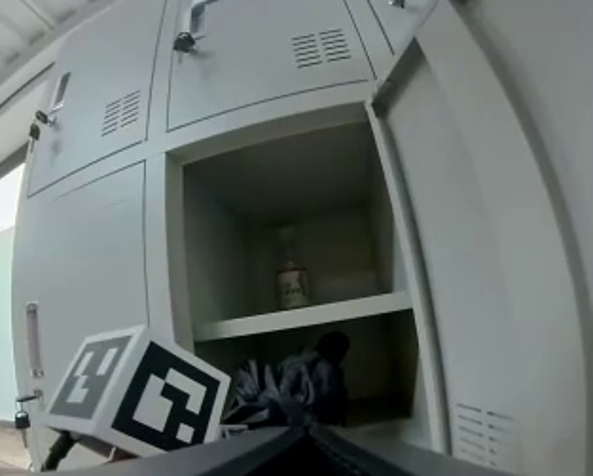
| the surface at (x=374, y=459) camera depth | 6.6cm |
| the surface at (x=514, y=143) range from camera | 13.7cm |
| the surface at (x=61, y=408) vs the surface at (x=165, y=304) nearer | The surface at (x=61, y=408) |
| far object the surface at (x=266, y=385) vs the surface at (x=400, y=289) | The surface at (x=400, y=289) |
| the surface at (x=192, y=57) camera depth | 36.7cm |
